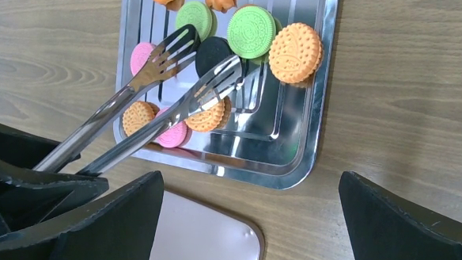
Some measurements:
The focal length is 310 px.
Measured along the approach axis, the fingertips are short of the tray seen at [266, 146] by 11cm.
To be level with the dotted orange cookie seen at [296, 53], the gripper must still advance 15cm.
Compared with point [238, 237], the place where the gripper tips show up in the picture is higher.
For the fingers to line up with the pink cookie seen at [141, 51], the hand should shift 12cm to the left.
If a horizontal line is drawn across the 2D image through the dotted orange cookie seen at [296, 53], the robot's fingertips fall below it.
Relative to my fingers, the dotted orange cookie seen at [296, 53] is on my right.
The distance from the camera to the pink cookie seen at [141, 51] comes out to 35cm.
